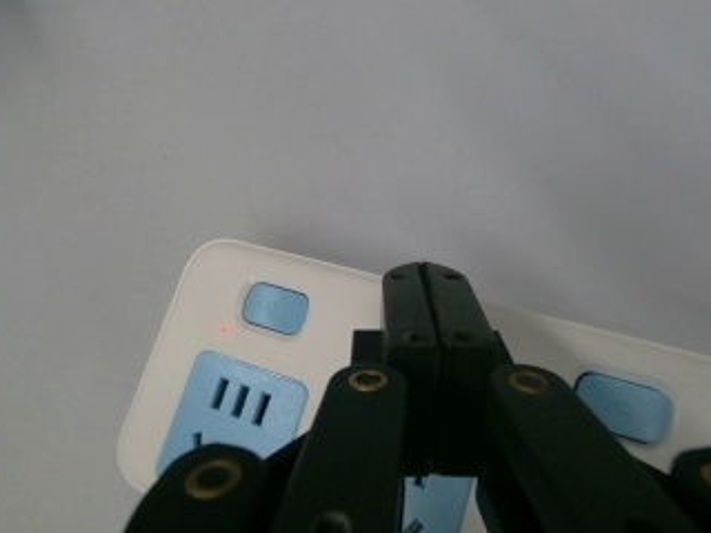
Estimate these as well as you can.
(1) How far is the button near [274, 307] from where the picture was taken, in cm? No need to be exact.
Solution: 13 cm
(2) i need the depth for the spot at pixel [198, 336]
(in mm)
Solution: 132 mm
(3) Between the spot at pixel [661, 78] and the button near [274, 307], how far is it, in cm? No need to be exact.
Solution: 13 cm
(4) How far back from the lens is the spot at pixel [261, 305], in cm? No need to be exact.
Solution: 13 cm
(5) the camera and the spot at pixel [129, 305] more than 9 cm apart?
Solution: Yes
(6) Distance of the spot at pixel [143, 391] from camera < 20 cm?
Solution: Yes
